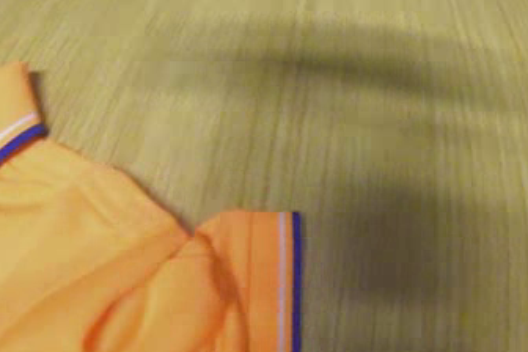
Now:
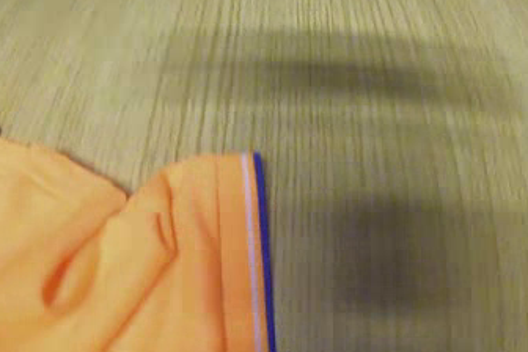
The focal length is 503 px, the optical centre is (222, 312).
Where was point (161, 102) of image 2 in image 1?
[227, 117]
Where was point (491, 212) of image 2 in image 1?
out of view
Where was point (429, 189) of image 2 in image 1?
[498, 238]
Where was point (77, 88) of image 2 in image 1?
[136, 90]
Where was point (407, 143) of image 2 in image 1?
[480, 187]
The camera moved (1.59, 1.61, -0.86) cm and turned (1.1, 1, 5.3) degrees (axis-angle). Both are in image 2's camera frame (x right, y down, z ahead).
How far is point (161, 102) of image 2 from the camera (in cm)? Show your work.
Same point in image 1: (227, 117)
Lens distortion: too large to triangulate
Estimated depth ≈ 18.7 cm
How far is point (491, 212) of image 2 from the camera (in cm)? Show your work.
Same point in image 1: out of view, so can't triangulate
Estimated depth ≈ 16.6 cm
